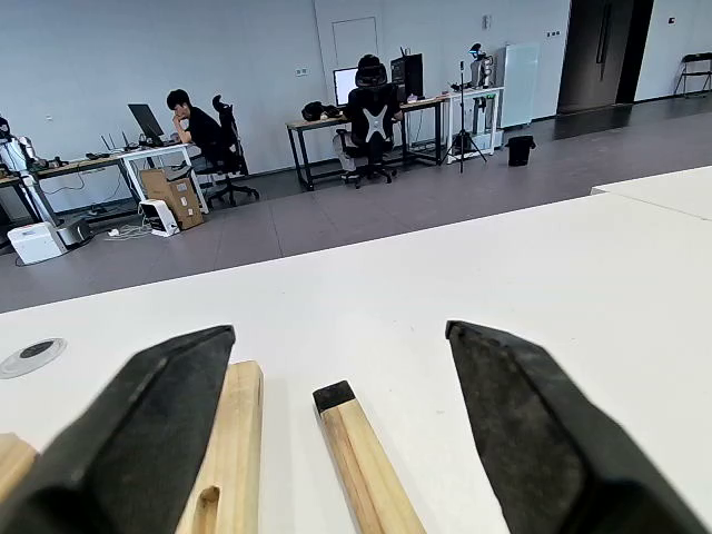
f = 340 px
how far is it the bar located at (363, 467) to the spot at pixel (210, 376)
Answer:
116mm
What's the z-distance of the bar located at (363, 467) from the camera?
Answer:
170mm
Tell me the distance from the viewpoint to the spot at pixel (544, 312).
Answer:
277mm
what is distance of the spot at pixel (485, 366) to the camera
Answer:
77mm
Estimate the depth separation of the spot at pixel (457, 290) relative to the spot at pixel (210, 376).
Answer:
234mm
What's the difference between how far the spot at pixel (504, 290) is and how far the spot at pixel (368, 362) is from the camera?
Answer:
59mm
